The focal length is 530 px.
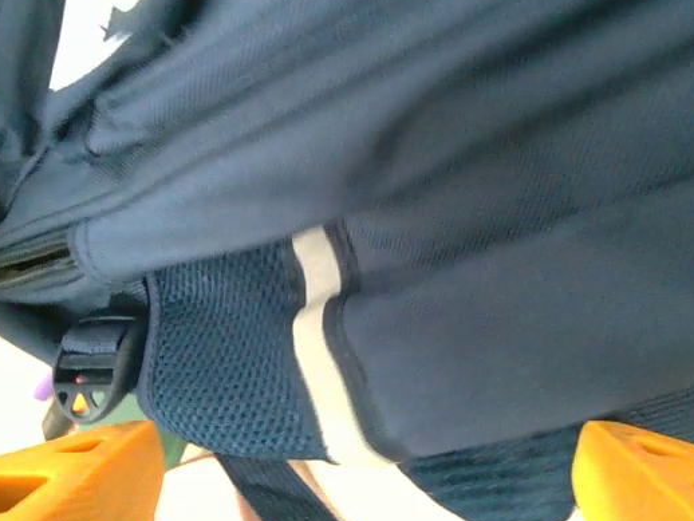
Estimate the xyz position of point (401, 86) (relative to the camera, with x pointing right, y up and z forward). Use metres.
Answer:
(0.012, 0.037, 0.112)

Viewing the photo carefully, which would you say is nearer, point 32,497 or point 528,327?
point 32,497

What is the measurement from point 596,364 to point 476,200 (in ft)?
0.149

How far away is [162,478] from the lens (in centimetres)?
9.7

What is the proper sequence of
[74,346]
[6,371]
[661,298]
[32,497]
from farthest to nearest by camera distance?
[6,371] > [74,346] > [661,298] > [32,497]

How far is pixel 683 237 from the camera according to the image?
112mm

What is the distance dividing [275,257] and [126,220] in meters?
0.043

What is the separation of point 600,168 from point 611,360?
0.042 meters

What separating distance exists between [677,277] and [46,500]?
0.395 feet

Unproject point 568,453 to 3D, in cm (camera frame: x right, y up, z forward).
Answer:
(5.5, -4.8, 12.9)

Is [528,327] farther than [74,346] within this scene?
No

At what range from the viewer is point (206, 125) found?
13.0 cm

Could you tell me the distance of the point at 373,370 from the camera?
126 mm

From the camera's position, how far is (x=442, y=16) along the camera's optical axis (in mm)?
102

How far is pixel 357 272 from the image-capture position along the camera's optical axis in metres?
0.130

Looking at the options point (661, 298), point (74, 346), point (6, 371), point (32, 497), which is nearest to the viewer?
point (32, 497)

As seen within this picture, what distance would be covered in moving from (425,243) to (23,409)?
1.653 ft

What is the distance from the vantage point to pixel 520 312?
0.386ft

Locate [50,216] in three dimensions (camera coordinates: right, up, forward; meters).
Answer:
(-0.091, 0.014, 0.163)

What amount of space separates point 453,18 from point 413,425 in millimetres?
90

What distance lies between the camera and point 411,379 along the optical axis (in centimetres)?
12.4

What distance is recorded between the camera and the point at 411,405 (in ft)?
0.408

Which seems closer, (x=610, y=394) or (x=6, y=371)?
(x=610, y=394)
